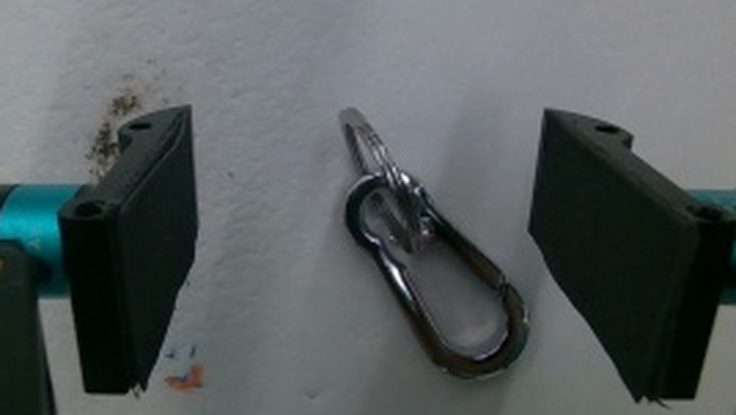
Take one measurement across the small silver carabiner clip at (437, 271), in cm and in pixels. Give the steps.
Actual span ≈ 6.1 cm
Edges: (344, 131), (501, 366)
Span in pixels = √((501 - 344)² + (366 - 131)²) = 283 px
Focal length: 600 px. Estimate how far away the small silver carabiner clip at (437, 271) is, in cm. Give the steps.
Depth = focal length · actual span / span in pixels = 600 · 6.1 / 283 = 12.9 cm
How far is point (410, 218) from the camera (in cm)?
13.1
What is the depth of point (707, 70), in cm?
12.7
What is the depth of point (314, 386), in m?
0.132
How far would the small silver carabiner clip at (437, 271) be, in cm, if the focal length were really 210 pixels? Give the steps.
Depth = focal length · actual span / span in pixels = 210 · 6.1 / 283 = 4.5 cm
